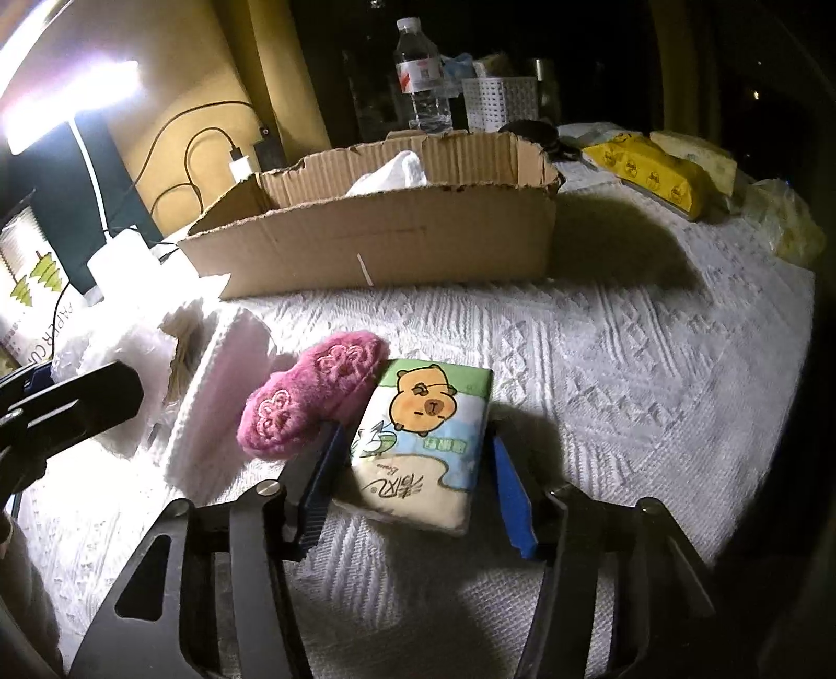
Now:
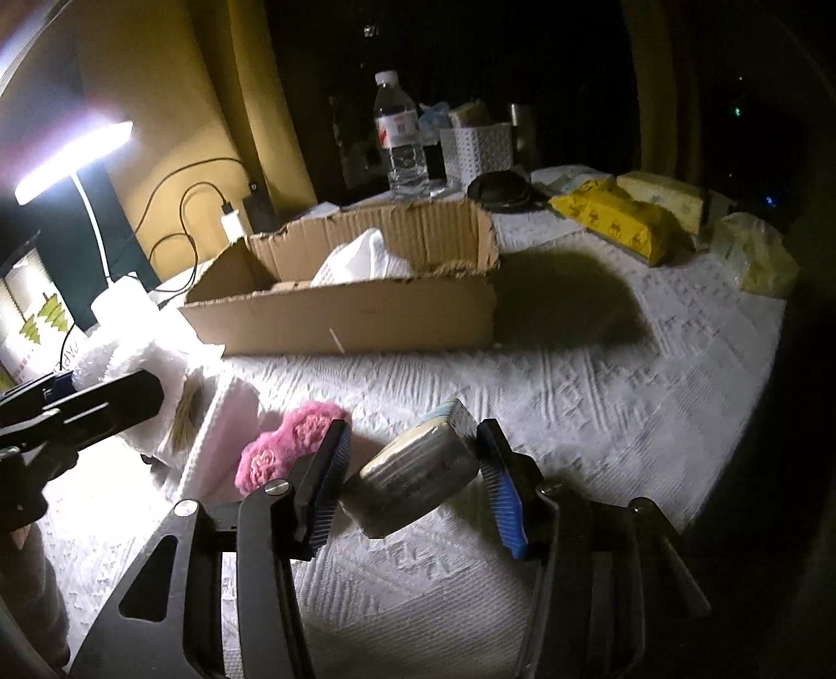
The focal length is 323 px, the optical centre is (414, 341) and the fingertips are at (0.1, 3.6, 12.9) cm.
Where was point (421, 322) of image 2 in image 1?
[467, 245]
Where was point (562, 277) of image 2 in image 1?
[605, 222]
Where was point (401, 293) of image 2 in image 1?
[447, 206]
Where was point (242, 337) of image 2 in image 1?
[250, 268]
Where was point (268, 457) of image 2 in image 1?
[281, 399]
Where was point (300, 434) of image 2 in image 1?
[324, 367]
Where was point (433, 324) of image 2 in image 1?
[481, 249]
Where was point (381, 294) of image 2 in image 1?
[422, 207]
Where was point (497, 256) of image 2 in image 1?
[556, 174]
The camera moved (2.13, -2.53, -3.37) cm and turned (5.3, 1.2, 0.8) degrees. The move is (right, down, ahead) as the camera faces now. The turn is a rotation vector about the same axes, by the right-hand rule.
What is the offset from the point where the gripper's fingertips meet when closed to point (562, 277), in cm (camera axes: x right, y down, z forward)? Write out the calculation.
Same point in image 1: (605, 222)
Lens distortion: too large to triangulate
Depth by eye ≈ 27.7 cm
Right of the camera ≈ 14.0 cm
Down from the camera ≈ -6.1 cm
From the fingertips = (right, down, depth) − fingertips = (14.0, -6.1, 27.7) − (0.1, 3.6, 12.9) = (13.9, -9.7, 14.8) cm
If I closed now, would that point be between the fingertips? no
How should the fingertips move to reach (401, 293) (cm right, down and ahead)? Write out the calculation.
Same point in image 1: (447, 206)
Lens distortion: too large to triangulate
Depth by eye ≈ 19.1 cm
Right of the camera = (x − centre x) × depth / focal length = (401 − 414) × 19.1 / 323 = -0.8 cm
Down from the camera = (y − centre y) × depth / focal length = (293 − 341) × 19.1 / 323 = -2.8 cm
From the fingertips = (right, down, depth) − fingertips = (-0.8, -2.8, 19.1) − (0.1, 3.6, 12.9) = (-0.9, -6.4, 6.2) cm
If I closed now, would that point be between the fingertips? no
